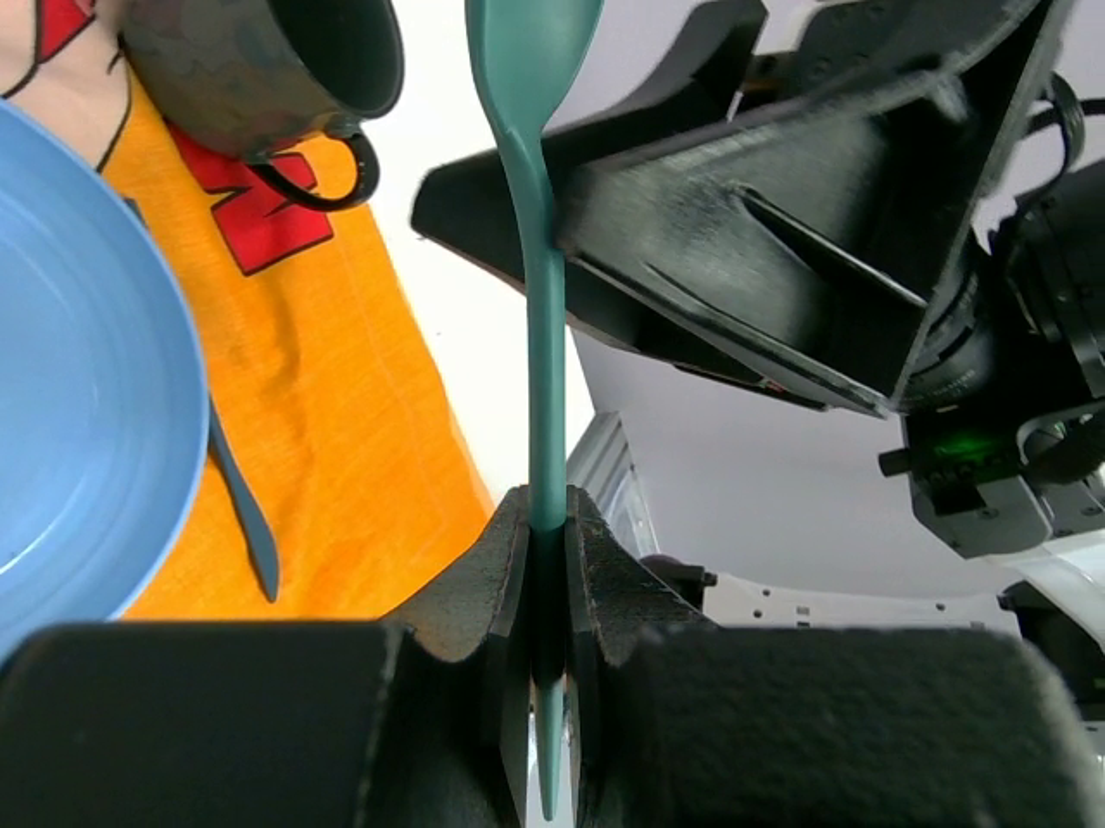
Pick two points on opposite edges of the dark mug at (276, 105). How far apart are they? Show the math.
Physical span ≈ 10.1 cm
Edge pixels: (156, 105), (392, 105)
Span in the image = 392 - 156 = 236 px
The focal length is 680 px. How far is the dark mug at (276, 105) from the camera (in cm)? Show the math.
Distance = focal length · physical span / span in the image = 680 · 10.1 / 236 = 29.1 cm
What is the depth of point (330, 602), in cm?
35.7
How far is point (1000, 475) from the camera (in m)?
0.232
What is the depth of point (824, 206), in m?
0.127
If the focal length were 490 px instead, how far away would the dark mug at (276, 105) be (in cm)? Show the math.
Distance = focal length · physical span / span in the image = 490 · 10.1 / 236 = 21.0 cm
